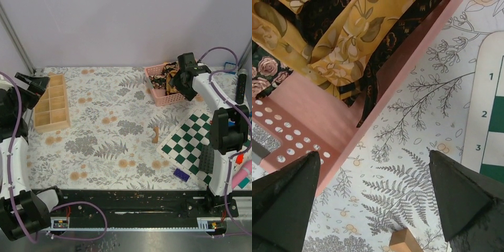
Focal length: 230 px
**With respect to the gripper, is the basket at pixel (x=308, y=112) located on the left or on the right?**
left

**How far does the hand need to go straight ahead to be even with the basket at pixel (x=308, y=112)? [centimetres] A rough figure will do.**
11 centimeters

